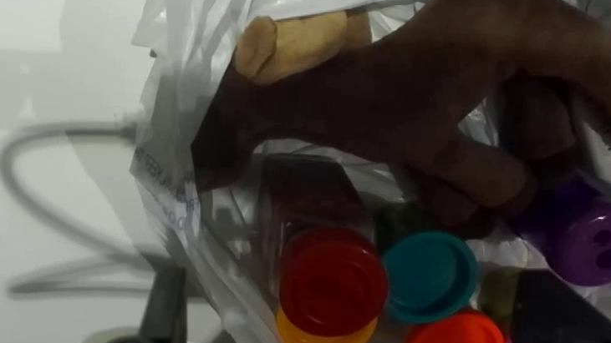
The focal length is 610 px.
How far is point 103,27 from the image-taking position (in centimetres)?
29.5

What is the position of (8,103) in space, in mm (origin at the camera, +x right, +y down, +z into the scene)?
(-152, -35, 301)

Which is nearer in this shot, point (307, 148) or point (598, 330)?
point (598, 330)

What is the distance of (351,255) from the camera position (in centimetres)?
23.2

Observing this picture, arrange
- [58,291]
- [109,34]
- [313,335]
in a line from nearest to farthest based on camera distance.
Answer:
[313,335] → [109,34] → [58,291]

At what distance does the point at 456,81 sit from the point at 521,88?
57 mm

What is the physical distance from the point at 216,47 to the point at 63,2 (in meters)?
0.097

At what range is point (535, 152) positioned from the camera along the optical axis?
317 millimetres

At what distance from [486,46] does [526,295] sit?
13.6 centimetres

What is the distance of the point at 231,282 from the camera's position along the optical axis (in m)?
0.306

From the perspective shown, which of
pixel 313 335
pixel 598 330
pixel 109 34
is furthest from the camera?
pixel 109 34

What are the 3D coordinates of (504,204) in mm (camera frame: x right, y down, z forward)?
(97, 17, 316)

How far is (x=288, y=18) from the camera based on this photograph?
10.23 inches

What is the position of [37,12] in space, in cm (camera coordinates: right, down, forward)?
(-13.0, -7.7, 28.9)

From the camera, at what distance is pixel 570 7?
0.892 feet

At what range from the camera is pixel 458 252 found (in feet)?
0.998

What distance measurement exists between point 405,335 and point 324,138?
0.405ft

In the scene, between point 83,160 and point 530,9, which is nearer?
point 530,9

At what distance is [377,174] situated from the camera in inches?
13.14

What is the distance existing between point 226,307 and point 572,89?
194 mm

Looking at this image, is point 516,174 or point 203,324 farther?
point 203,324

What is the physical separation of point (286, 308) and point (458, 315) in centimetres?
12.3

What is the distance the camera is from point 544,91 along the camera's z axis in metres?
0.306
